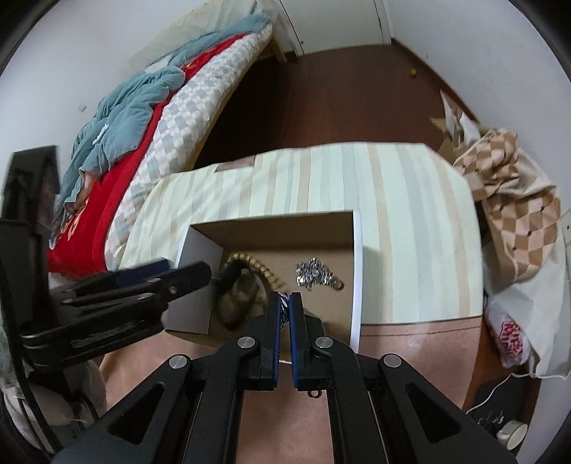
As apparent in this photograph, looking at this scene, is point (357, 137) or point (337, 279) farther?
point (357, 137)

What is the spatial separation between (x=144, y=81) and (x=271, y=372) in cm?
115.3

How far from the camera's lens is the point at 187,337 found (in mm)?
193

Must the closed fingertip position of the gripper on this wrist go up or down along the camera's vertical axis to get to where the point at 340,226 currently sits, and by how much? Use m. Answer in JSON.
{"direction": "up", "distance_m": 0.051}

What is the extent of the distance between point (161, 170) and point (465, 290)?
62.4 centimetres

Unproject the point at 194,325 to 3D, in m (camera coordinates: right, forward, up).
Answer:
(-0.102, 0.225, -0.095)

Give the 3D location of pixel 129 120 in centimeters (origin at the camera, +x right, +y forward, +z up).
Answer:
(-50.3, 49.9, 39.5)

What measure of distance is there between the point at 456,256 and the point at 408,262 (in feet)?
0.190

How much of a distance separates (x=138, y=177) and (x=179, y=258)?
1.290 ft

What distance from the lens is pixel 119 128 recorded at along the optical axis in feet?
1.647

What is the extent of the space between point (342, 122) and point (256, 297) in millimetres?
1006

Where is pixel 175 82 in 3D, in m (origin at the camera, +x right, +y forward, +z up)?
(-0.433, 0.624, 0.637)

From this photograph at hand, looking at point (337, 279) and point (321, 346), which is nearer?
point (321, 346)

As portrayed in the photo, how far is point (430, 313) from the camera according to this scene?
0.170 m

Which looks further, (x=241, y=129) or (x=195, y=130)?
(x=241, y=129)

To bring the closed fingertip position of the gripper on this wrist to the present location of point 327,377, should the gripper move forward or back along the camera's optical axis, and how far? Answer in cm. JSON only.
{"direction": "back", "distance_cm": 6.9}

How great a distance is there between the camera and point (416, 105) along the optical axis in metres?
0.835

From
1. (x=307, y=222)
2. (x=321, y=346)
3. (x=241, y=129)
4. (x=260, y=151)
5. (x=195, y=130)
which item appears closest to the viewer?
(x=321, y=346)

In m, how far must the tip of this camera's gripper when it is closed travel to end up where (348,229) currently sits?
0.100

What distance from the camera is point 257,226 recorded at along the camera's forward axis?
0.212 metres

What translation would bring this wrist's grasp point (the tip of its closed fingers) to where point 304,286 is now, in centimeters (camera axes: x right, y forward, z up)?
(2.0, 9.9, -1.0)

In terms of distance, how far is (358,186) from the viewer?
0.251 m

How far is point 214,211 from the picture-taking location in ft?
1.019

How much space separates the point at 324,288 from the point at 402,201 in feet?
0.434

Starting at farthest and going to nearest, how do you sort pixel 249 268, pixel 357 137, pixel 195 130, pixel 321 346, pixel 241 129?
pixel 241 129 > pixel 357 137 > pixel 195 130 > pixel 249 268 > pixel 321 346

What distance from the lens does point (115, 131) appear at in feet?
1.650

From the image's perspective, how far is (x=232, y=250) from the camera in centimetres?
27.4
